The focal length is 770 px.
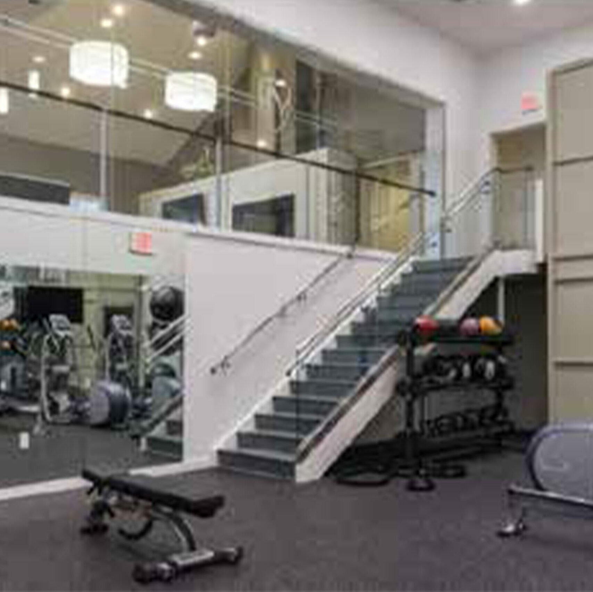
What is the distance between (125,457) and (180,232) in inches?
87.4

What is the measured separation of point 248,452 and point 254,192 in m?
3.06

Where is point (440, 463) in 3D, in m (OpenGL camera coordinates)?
(1.48, -1.72, -7.97)

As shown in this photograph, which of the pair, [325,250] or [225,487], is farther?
[325,250]

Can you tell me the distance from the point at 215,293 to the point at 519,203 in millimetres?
4364

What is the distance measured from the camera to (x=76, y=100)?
7203 millimetres

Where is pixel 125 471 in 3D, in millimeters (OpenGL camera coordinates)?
(-1540, -1576, -6957)

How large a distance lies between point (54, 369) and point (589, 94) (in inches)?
245

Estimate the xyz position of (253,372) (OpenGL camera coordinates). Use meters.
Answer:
(-0.45, -0.82, -8.20)

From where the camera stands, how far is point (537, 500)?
5.38 meters

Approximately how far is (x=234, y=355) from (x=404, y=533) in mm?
3164

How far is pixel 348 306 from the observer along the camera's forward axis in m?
9.34

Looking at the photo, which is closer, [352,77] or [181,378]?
[181,378]

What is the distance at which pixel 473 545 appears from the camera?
5059 millimetres

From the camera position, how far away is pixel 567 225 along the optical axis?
28.0 ft

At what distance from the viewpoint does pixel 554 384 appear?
27.6 feet

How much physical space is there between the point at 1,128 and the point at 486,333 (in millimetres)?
5166

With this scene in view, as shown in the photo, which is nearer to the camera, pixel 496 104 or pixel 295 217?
pixel 295 217

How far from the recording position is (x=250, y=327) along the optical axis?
817 cm

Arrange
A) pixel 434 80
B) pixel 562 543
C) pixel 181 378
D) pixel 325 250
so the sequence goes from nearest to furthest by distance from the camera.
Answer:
pixel 562 543, pixel 181 378, pixel 325 250, pixel 434 80

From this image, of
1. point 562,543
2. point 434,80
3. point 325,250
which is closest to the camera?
point 562,543

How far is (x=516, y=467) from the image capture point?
26.1ft

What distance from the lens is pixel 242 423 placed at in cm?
806
